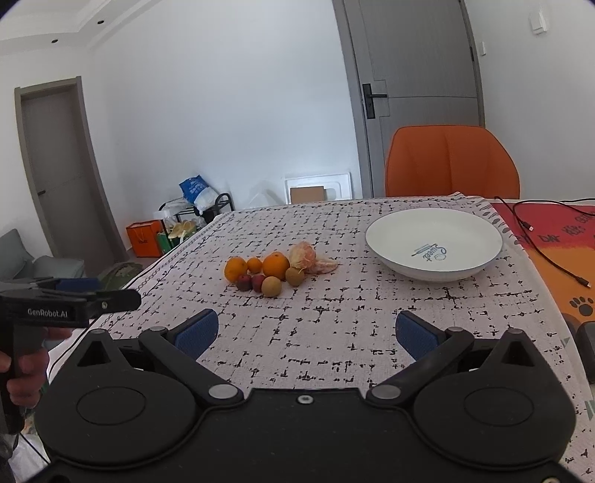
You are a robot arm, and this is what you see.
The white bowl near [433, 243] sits 0.41 m from the camera.
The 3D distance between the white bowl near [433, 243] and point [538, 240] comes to 0.22 m.
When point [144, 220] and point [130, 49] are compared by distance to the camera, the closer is point [130, 49].
